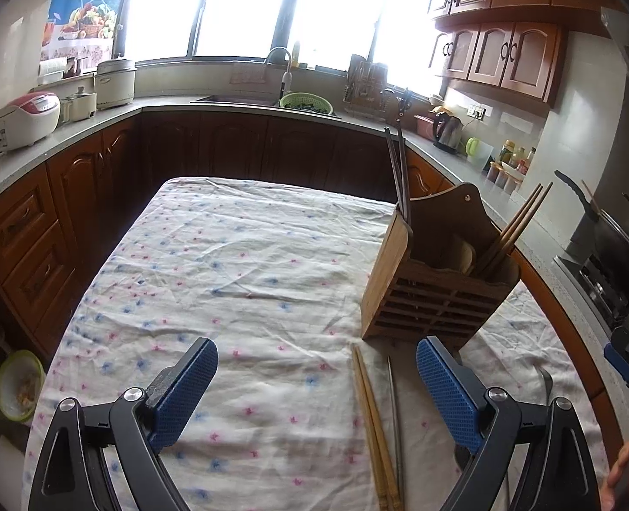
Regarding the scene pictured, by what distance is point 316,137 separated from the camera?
125.1cm

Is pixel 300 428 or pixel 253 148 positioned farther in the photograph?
pixel 253 148

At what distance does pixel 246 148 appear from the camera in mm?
1259

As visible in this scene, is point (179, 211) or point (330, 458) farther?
point (179, 211)

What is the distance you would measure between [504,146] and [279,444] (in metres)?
1.54

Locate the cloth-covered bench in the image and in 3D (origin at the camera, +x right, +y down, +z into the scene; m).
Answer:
(222, 257), at (-0.123, 0.002, 0.345)

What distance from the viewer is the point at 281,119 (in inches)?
46.63

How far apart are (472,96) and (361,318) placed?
1906 millimetres

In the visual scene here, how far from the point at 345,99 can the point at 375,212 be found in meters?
1.29

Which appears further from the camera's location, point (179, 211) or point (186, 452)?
point (179, 211)

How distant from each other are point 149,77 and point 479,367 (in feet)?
7.49

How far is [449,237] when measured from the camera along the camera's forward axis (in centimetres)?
26.7

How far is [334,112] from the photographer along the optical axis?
143.1 centimetres

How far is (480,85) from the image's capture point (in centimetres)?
103.2

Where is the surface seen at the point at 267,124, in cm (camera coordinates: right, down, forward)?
(-22.8, -64.2, 119.1)

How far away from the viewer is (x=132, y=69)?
97.8cm

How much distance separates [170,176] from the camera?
1291 millimetres

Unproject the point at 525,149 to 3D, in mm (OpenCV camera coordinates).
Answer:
(1081, -557, 985)
